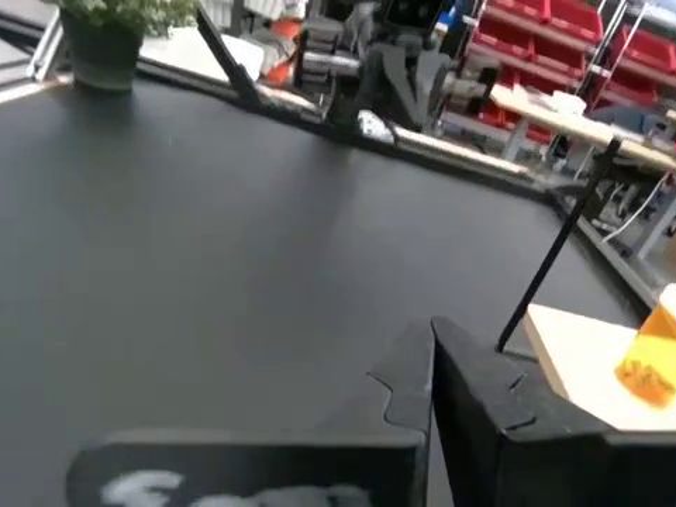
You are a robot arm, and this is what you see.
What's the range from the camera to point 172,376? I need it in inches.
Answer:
10.1 inches
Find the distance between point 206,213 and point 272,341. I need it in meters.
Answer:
0.163 meters
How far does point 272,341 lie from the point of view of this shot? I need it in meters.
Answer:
0.298 meters
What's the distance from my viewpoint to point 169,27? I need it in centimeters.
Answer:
55.6 centimeters
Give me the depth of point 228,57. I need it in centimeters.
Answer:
65.8 centimeters
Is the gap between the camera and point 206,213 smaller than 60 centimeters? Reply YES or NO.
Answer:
YES
